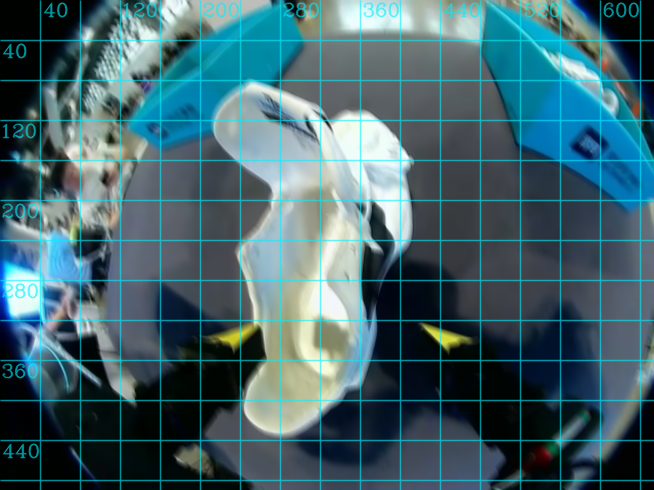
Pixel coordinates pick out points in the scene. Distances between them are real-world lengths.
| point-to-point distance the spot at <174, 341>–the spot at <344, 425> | 12 in. |
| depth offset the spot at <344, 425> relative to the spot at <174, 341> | -3 in. |
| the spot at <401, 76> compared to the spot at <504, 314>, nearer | The spot at <504, 314>. |
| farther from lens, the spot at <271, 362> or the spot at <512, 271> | The spot at <512, 271>. |
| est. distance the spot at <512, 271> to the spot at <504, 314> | 2 in. |
